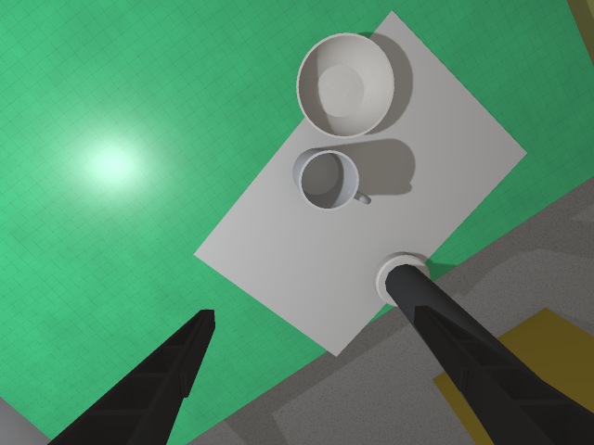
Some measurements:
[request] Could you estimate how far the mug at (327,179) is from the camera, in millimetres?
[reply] Maybe 515 mm.
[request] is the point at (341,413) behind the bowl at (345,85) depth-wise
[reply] yes
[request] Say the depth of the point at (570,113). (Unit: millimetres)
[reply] Approximately 526 mm.
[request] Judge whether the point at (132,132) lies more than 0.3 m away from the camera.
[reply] yes
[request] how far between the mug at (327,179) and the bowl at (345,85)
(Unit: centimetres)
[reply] Close to 13.5 cm.
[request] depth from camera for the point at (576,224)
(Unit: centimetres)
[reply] Depth: 153.4 cm.
